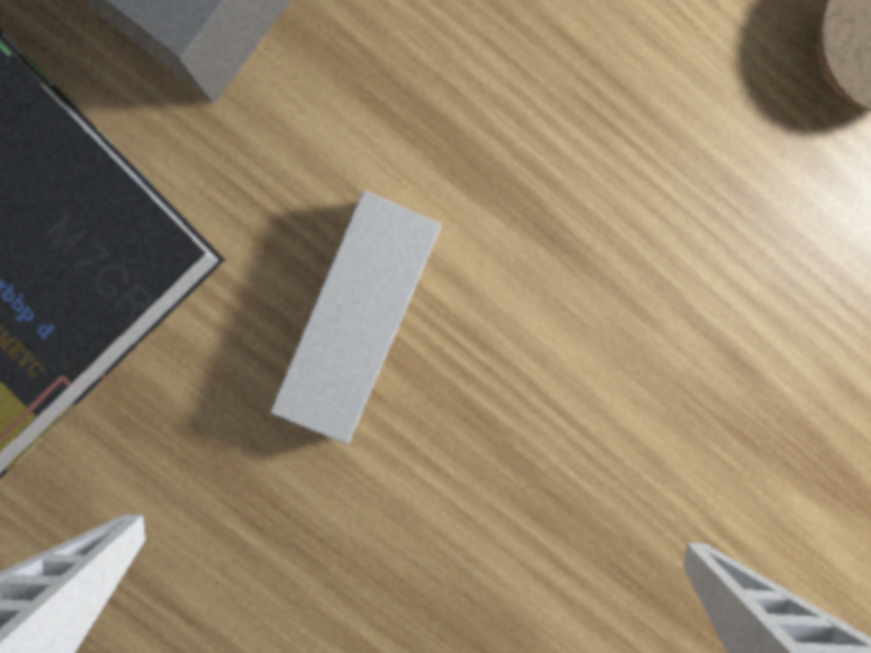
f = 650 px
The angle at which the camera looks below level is 85°.
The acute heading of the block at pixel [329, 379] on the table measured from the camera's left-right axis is 67°.
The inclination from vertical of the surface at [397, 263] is 90°.
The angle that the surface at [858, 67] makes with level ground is 0°.
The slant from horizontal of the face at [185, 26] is 0°.
